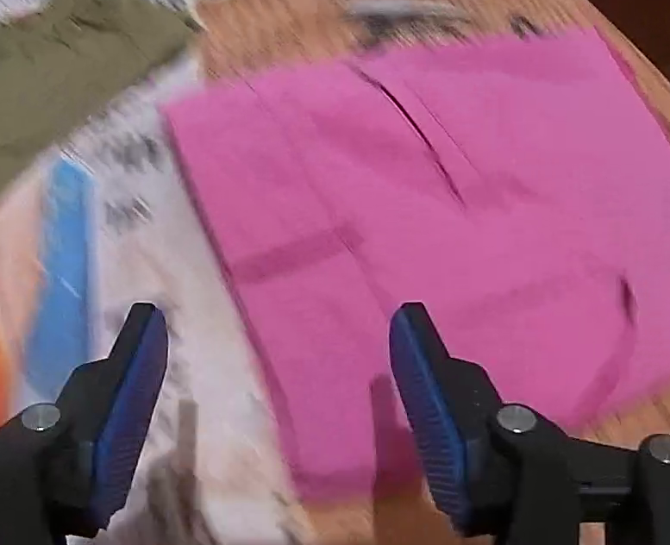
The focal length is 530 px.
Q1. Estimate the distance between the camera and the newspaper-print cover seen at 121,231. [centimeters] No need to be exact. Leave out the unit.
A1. 22

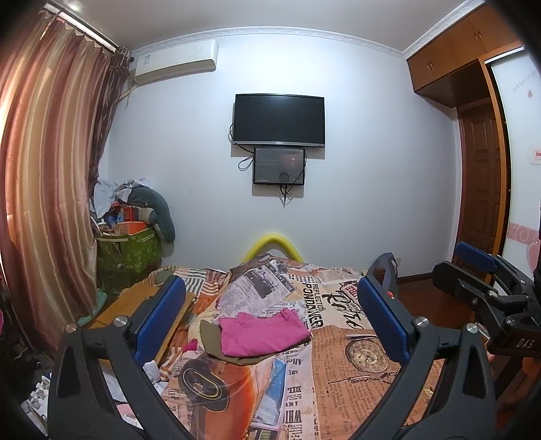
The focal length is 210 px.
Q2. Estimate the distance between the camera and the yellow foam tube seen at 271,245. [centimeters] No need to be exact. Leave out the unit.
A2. 175

